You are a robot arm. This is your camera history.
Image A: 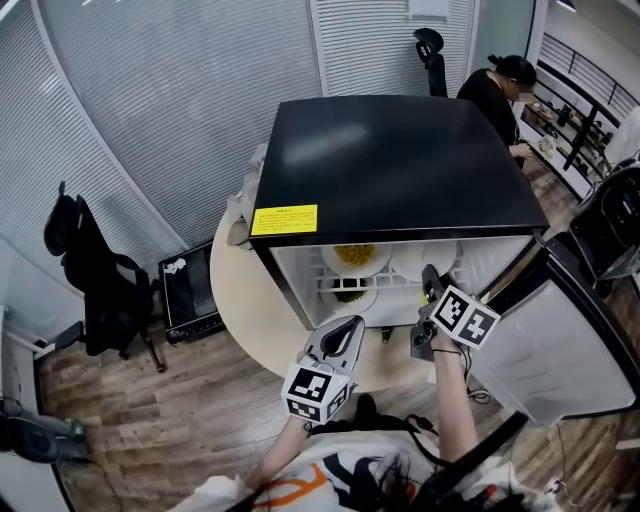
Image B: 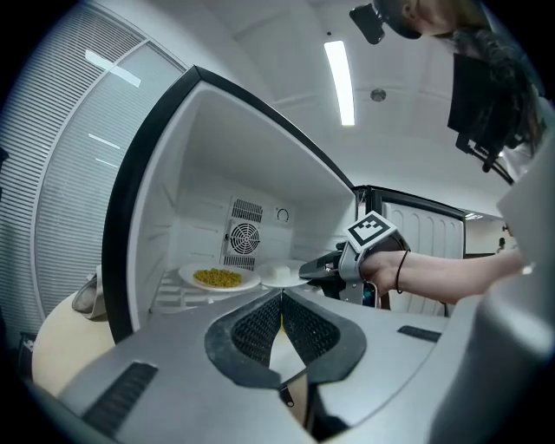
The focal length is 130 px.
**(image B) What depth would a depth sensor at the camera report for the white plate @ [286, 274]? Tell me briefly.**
It's roughly 23.1 cm from the lens.

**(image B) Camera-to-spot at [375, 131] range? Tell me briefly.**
Roughly 203.7 cm from the viewpoint.

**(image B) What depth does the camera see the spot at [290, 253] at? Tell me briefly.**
The spot at [290, 253] sits about 43.6 cm away.

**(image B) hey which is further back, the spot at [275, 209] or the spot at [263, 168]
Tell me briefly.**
The spot at [275, 209] lies farther out.

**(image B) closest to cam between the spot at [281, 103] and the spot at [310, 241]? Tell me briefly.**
The closer one is the spot at [310, 241].

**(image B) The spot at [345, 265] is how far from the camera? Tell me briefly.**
16.6 cm or so.

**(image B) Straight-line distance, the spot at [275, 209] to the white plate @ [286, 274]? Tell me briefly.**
Around 22.5 cm.

